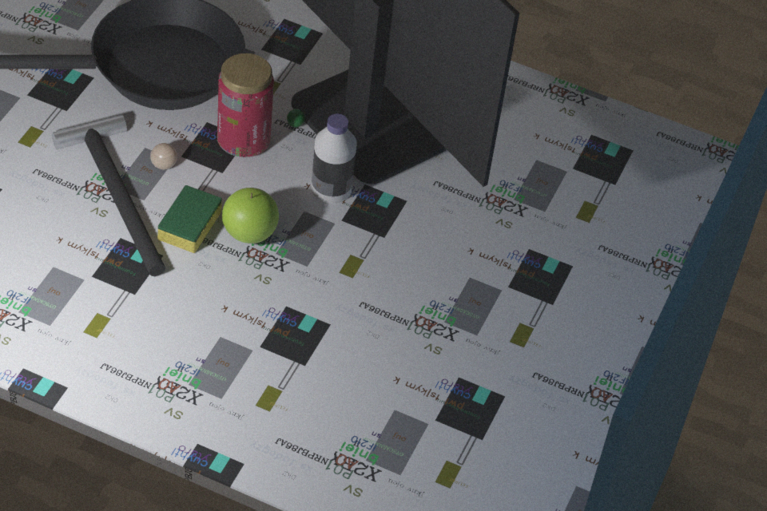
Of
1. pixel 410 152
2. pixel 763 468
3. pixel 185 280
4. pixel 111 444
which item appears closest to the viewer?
pixel 111 444

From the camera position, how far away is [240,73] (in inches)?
111.73

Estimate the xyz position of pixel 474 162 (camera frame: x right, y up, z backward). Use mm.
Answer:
(132, 134, -2776)

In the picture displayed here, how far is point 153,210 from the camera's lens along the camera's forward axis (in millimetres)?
2850

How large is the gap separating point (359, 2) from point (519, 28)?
168.1cm

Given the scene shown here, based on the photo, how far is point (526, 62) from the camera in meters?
4.373

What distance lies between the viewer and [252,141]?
9.529ft

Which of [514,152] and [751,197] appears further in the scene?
[514,152]

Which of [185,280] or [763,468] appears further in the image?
[763,468]

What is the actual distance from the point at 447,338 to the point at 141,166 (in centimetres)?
54.5

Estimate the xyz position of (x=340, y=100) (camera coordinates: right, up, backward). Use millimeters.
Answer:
(-67, 243, -3018)

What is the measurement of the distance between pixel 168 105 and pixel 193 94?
0.059 metres

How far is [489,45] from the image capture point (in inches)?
102.95

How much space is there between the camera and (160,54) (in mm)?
3058

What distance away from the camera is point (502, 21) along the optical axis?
256.2 cm

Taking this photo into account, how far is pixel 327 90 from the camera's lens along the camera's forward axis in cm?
302.9

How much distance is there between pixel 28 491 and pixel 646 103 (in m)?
1.662
